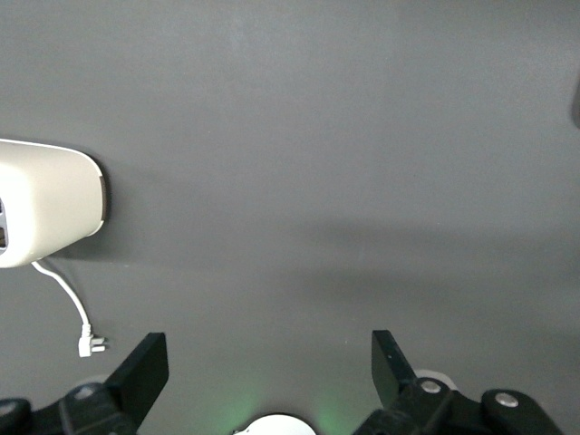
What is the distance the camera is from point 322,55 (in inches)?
18.73

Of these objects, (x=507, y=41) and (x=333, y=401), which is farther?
(x=333, y=401)

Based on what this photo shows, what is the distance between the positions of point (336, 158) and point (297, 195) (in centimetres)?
7.9

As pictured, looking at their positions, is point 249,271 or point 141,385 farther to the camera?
point 249,271

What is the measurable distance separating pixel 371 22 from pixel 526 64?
0.712 ft

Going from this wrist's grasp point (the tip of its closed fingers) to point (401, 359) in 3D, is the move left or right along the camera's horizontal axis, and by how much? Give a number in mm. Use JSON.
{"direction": "right", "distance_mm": 49}

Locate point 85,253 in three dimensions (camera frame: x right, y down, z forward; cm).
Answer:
(-34.2, 5.3, 57.5)

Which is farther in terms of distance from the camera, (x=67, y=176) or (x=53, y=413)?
(x=67, y=176)

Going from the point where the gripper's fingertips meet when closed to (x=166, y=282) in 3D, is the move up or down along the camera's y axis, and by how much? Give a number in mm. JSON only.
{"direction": "down", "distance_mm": 39}

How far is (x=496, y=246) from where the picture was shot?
536 millimetres

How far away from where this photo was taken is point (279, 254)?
55.7 cm

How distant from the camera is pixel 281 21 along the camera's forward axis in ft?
1.531

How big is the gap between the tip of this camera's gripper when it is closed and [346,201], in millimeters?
387

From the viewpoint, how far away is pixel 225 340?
60.6 centimetres

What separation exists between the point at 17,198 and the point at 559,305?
0.770 meters

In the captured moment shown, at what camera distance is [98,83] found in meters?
0.500

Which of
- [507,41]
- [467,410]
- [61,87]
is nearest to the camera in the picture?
[467,410]

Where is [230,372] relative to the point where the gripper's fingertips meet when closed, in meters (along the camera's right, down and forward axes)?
(-0.100, 0.206, 0.458)

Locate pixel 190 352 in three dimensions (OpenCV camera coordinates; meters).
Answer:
(-0.180, 0.230, 0.616)

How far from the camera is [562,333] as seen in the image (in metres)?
0.569

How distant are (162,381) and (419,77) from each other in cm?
48.0

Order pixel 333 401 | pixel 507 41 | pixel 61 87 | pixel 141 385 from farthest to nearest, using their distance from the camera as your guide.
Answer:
pixel 333 401, pixel 61 87, pixel 507 41, pixel 141 385

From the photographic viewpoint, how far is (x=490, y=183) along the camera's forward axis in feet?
1.676

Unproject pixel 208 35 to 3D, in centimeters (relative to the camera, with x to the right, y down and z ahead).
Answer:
(-11.5, -25.3, 47.6)

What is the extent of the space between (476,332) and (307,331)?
0.278 metres

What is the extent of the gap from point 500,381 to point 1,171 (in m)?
0.785

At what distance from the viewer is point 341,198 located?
0.528 metres
